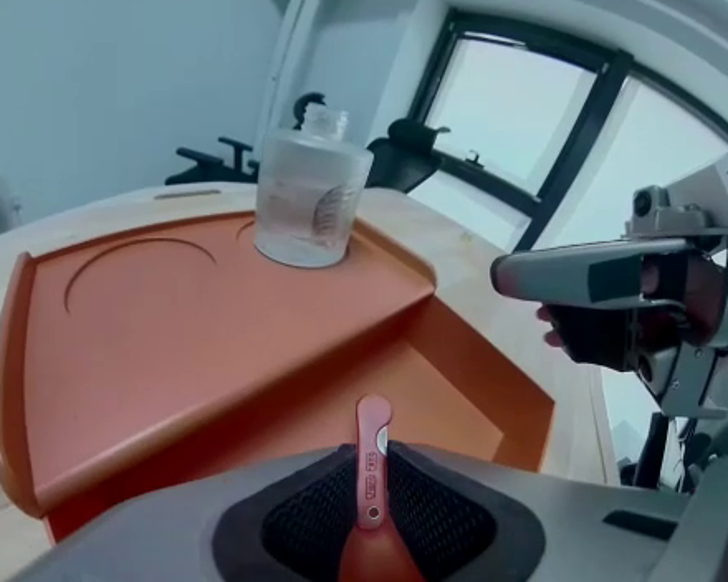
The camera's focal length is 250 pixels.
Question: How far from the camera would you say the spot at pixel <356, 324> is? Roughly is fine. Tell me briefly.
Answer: Approximately 5 inches.

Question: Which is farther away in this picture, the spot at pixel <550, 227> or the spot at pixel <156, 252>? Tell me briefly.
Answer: Looks like the spot at pixel <550, 227>.

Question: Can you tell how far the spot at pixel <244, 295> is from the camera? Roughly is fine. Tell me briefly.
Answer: Roughly 5 inches from the viewpoint.

